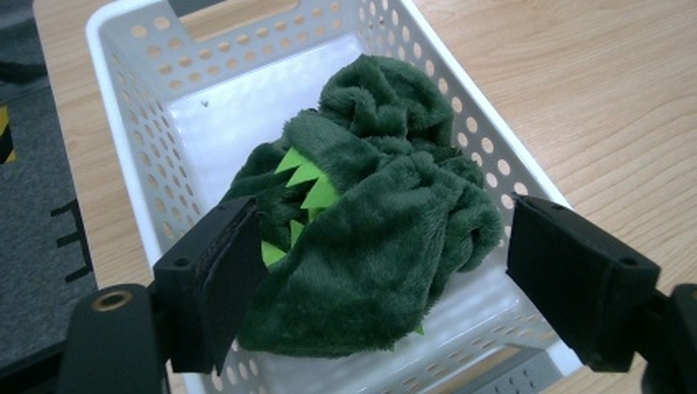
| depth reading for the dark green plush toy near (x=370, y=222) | 0.14 m. |
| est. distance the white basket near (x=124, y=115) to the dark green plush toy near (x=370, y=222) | 0.14 m. |
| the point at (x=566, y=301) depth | 0.08 m. |
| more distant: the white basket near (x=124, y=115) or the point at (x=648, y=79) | The point at (x=648, y=79). |
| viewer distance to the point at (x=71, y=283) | 0.81 m. |
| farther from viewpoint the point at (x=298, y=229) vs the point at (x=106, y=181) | The point at (x=106, y=181). |
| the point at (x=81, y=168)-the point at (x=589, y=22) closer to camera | The point at (x=81, y=168). |
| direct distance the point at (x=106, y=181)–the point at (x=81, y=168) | 0.02 m. |
